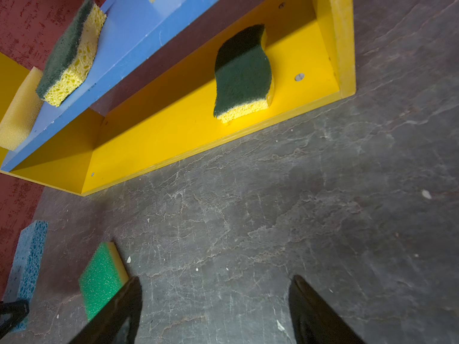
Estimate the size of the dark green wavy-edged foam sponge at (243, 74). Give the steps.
Actual size ≈ 11.2 cm
Edges: (243, 29), (243, 115)
Size in pixels = 115 - 29 = 86 px
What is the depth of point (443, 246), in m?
0.13
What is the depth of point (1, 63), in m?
0.37
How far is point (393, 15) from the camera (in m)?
0.19
